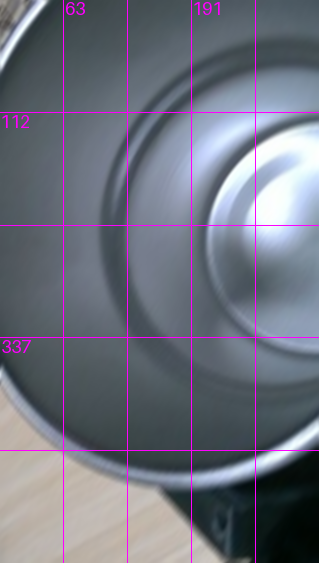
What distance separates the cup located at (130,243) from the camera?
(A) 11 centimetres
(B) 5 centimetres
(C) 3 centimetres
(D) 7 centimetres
(A)

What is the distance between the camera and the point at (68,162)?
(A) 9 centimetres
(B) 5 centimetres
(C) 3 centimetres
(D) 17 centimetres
(A)

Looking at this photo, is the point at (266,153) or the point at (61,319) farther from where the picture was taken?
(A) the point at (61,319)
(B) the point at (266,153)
(B)

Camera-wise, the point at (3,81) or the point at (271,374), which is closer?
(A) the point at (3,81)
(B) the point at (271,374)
(A)

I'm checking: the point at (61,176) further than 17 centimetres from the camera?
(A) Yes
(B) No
(B)

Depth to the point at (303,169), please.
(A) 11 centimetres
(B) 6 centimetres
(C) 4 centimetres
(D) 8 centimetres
(A)

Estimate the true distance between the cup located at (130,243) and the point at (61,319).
3 centimetres.

